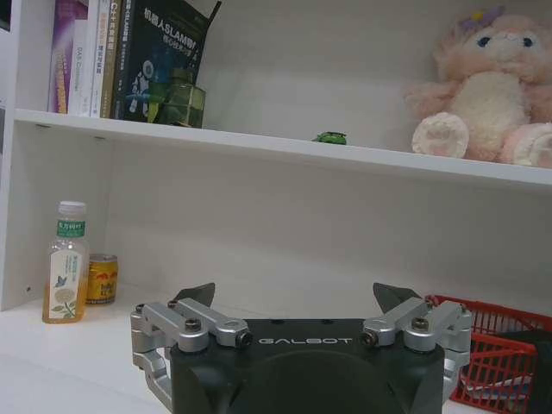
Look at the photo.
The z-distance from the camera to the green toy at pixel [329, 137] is 48 centimetres.
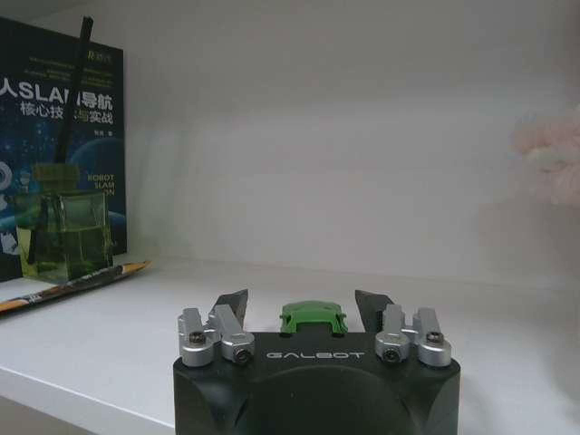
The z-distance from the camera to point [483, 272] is 30 centimetres.
